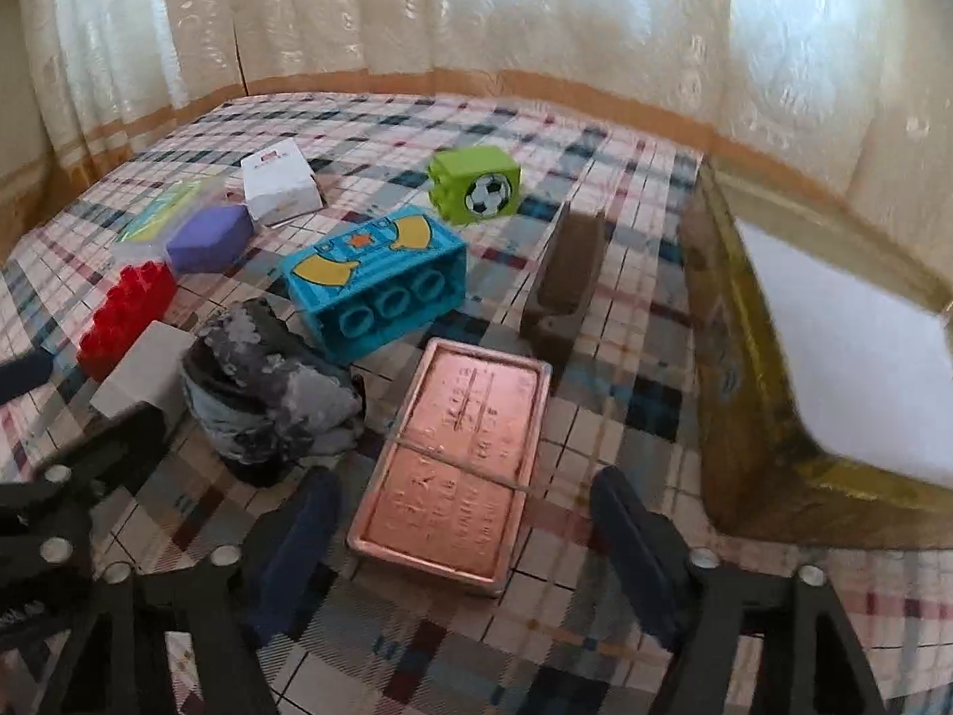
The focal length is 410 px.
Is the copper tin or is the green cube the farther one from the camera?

The green cube.

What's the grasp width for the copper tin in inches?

1.6 inches.

